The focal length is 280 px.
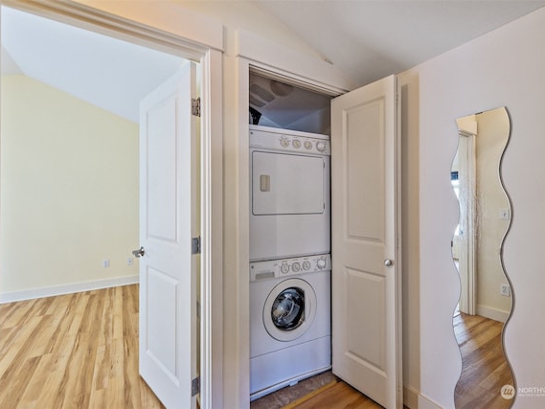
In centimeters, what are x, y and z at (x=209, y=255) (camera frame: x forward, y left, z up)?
(139, 32, -26)

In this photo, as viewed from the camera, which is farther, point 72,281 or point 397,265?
point 72,281

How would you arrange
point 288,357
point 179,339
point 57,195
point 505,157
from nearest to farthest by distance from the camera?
point 505,157 < point 179,339 < point 288,357 < point 57,195

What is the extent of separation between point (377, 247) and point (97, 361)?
87.6 inches

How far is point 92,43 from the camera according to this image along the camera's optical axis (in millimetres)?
2198

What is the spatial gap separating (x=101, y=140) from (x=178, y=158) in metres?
3.19

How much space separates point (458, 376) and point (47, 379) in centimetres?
255

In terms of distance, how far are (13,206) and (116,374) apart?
2875 millimetres

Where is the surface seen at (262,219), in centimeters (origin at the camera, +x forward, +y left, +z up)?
(173, 6, -10)

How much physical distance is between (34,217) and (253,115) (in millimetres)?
3378

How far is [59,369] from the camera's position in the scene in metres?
1.97

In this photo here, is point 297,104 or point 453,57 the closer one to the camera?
point 453,57

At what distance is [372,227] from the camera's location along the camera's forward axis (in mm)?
1691

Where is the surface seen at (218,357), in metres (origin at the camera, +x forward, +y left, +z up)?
(1.40, 0.28, -0.78)

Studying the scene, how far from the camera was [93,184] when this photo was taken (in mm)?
3906

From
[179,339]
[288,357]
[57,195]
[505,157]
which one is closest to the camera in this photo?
[505,157]

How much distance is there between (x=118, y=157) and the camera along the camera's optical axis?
4084mm

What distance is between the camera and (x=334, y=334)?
6.44ft

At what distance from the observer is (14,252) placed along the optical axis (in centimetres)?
341

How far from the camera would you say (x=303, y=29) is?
163cm

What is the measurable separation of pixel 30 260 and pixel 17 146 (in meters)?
1.47

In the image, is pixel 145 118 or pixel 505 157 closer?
pixel 505 157

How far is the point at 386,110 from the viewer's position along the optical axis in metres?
1.57
